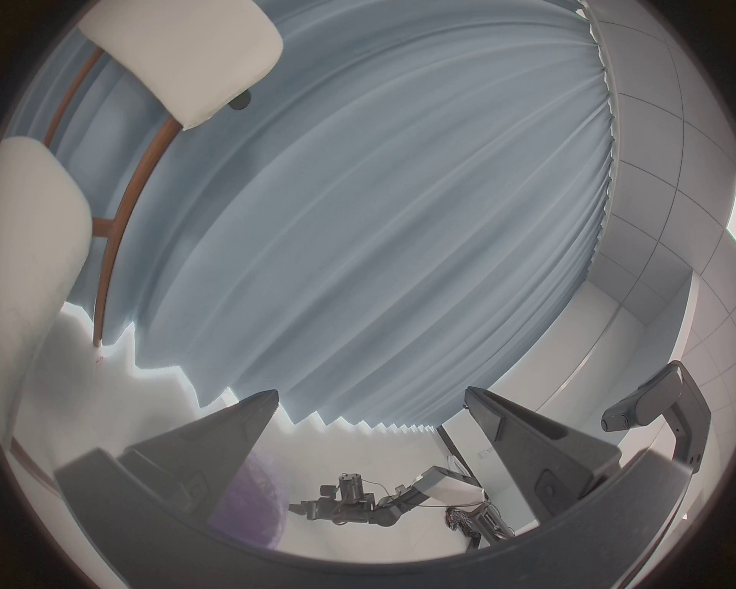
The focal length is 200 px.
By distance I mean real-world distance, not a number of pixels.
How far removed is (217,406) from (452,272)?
0.90 metres

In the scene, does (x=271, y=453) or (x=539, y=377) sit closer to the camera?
(x=271, y=453)

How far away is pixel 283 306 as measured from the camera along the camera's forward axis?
0.37m

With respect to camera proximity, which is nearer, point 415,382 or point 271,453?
point 271,453

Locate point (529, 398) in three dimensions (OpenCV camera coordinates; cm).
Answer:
(173.0, 110.4, 160.9)

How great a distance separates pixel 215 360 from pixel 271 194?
1.303 ft

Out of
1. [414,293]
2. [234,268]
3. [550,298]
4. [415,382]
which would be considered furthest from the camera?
[550,298]

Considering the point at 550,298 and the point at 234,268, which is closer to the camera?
the point at 234,268

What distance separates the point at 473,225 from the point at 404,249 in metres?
0.19

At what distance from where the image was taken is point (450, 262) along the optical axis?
1.955 feet

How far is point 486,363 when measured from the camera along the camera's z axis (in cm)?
127.4

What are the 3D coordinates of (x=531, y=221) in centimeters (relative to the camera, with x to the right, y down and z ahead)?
(58.0, -26.0, 55.5)

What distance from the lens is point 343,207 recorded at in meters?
0.37

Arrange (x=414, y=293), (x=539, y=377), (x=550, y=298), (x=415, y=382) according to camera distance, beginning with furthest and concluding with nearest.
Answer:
1. (x=539, y=377)
2. (x=550, y=298)
3. (x=415, y=382)
4. (x=414, y=293)

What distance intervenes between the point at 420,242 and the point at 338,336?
0.31 metres

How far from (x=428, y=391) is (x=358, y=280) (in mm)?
940

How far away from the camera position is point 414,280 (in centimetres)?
48.3

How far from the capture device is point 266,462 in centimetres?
50.1

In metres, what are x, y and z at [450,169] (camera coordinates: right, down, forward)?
(0.169, -0.258, 0.347)

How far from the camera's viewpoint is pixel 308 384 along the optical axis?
0.66 metres

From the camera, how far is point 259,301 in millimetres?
380

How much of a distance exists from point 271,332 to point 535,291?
50.98 inches

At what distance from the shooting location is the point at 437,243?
0.47m
